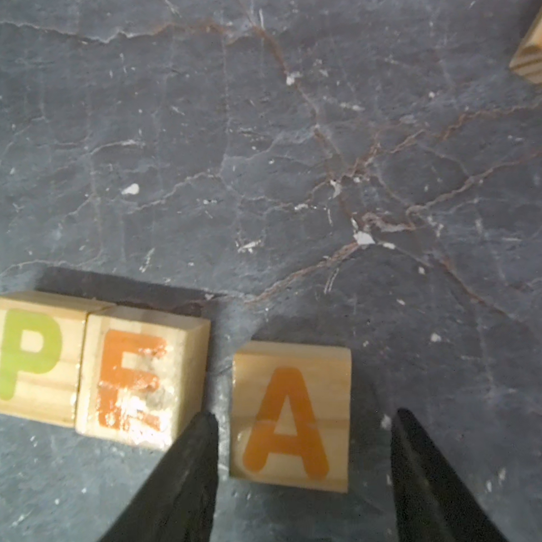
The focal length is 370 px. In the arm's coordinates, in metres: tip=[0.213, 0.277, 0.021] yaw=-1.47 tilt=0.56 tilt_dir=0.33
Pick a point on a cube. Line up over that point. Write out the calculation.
Cube: pixel (145, 348)
Going straight down, the gripper lands at: (307, 440)
Gap right in the picture ≈ -0.043 m
Gap up in the picture ≈ 0.020 m
Picture right, in the arm's axes = (cos(yaw), sin(yaw)) = (cos(-1.47), sin(-1.47)) = (0.101, -0.995)
Picture up, in the arm's axes = (-sin(yaw), cos(yaw)) = (0.995, 0.101)
Move = gap right × picture right + gap up × picture up = -0.043 × (0.101, -0.995) + 0.020 × (0.995, 0.101) = (0.016, 0.045) m
Goal = tip + move = (0.213, 0.277) + (0.016, 0.045) = (0.229, 0.322) m
Distance to move = √(0.016² + 0.045²) = 0.048 m
Lined up already (within 0.02 m)? 0.048 ≥ 0.02, so no
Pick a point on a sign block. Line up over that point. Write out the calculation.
Sign block: pixel (34, 327)
Going straight down, the gripper lands at: (307, 440)
Gap right in the picture ≈ -0.075 m
Gap up in the picture ≈ 0.025 m
Picture right, in the arm's axes = (cos(yaw), sin(yaw)) = (cos(-1.47), sin(-1.47)) = (0.101, -0.995)
Picture up, in the arm's axes = (-sin(yaw), cos(yaw)) = (0.995, 0.101)
Move = gap right × picture right + gap up × picture up = -0.075 × (0.101, -0.995) + 0.025 × (0.995, 0.101) = (0.017, 0.077) m
Goal = tip + move = (0.213, 0.277) + (0.017, 0.077) = (0.230, 0.354) m
Distance to move = √(0.017² + 0.077²) = 0.079 m
Lined up already (within 0.02 m)? 0.079 ≥ 0.02, so no
